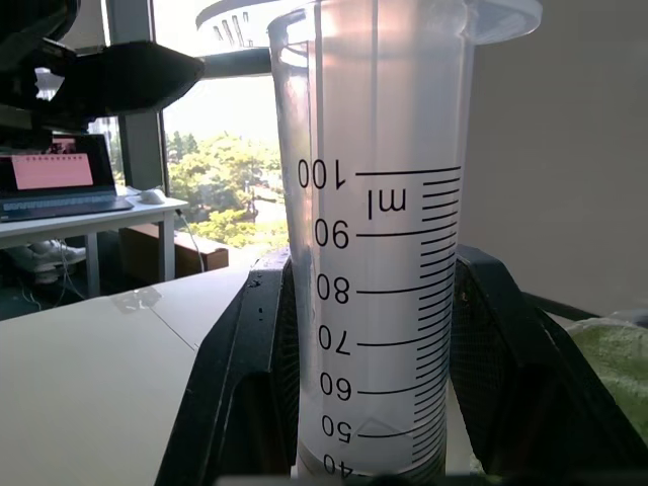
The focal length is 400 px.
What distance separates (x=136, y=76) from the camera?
0.171 metres

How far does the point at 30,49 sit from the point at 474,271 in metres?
0.188

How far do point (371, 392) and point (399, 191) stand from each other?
3.7cm

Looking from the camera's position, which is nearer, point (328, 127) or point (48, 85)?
point (328, 127)

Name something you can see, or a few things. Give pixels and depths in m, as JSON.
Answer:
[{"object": "barrel", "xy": [376, 253], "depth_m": 0.066}]

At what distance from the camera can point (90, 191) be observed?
1001 millimetres

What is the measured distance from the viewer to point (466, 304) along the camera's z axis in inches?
2.95

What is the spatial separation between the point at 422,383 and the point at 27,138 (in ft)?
0.623

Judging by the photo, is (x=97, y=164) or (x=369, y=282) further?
(x=97, y=164)

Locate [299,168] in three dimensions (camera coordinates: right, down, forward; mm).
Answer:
(-4, -12, 67)

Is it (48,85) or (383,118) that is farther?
(48,85)

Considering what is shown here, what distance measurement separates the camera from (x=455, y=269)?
0.252ft

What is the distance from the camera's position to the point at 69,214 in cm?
91.6

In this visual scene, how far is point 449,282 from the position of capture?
0.239 ft

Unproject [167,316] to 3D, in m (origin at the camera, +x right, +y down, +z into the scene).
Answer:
(-0.199, 0.097, 0.523)

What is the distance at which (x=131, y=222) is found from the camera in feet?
3.131

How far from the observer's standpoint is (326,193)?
0.212 feet

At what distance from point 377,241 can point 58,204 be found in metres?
1.099
